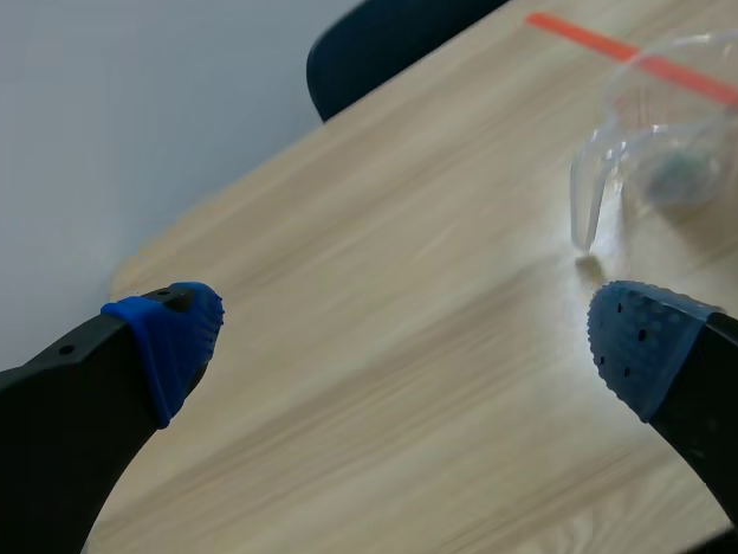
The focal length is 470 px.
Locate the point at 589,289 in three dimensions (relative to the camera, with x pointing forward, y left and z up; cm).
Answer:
(33.3, -15.9, -0.9)

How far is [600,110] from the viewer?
17.10 inches

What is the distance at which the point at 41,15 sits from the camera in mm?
561

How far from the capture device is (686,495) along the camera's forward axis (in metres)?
0.241

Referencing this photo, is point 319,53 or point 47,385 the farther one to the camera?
point 319,53

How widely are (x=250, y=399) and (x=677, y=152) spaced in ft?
1.230

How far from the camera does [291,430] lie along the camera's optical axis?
1.221 ft

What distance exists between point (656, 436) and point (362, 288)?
0.254 meters

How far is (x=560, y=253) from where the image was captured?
0.362 m

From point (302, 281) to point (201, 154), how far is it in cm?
41.2

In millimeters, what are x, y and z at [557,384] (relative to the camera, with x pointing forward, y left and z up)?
(303, -124, -70)

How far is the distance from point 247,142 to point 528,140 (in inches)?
19.55

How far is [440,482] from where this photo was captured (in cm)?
29.8

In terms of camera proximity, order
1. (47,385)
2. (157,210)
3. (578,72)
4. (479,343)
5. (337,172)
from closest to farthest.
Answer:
(47,385) → (479,343) → (578,72) → (337,172) → (157,210)

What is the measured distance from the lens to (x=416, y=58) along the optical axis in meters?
0.659

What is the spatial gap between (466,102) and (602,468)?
1.355 ft

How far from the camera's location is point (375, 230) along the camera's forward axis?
1.547 ft

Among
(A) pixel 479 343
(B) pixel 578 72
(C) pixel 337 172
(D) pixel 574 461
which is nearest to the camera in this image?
(D) pixel 574 461

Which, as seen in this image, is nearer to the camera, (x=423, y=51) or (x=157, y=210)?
(x=423, y=51)

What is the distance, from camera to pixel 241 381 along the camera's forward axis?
42.7cm

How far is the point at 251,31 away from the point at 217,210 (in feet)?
0.914

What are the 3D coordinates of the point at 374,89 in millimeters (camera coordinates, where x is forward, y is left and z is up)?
(659, -7, 265)

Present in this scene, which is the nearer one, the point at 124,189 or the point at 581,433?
the point at 581,433
